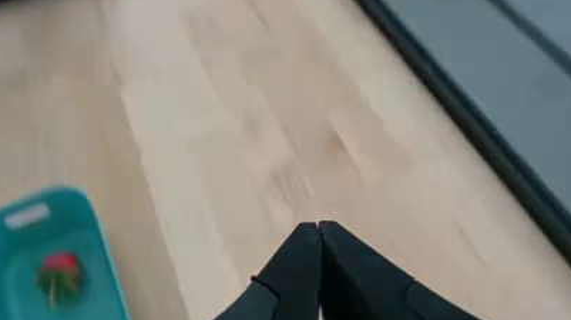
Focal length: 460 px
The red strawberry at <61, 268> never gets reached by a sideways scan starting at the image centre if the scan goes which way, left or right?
right
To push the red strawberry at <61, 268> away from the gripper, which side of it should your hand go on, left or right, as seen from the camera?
right
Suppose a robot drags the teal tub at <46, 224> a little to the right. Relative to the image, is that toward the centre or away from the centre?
toward the centre
